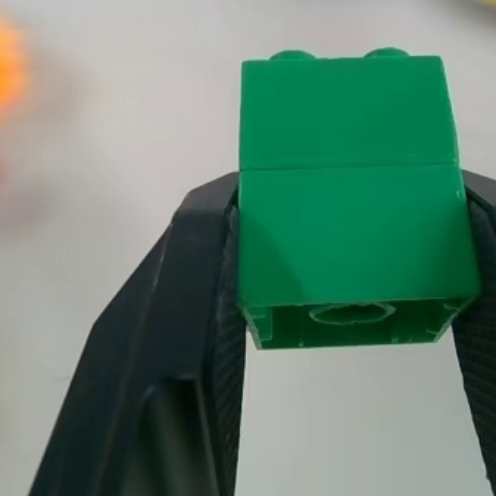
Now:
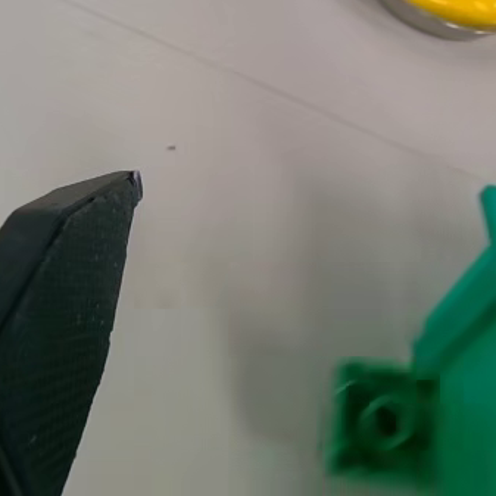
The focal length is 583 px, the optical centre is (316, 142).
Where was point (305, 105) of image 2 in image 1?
hidden
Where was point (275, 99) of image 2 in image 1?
hidden
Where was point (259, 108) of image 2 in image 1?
hidden
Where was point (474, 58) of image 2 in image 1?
out of view
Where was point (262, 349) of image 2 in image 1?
hidden
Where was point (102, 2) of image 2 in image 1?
[240, 67]
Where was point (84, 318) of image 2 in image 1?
on the gripper
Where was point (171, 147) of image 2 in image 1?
hidden
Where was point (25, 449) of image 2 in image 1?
on the gripper
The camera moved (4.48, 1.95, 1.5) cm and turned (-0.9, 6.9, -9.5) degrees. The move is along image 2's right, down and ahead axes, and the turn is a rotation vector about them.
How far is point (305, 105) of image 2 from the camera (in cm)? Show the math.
In image 1: hidden, so can't triangulate
Estimated depth ≈ 34.4 cm
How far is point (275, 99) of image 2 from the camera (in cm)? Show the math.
In image 1: hidden, so can't triangulate
Estimated depth ≈ 33.9 cm
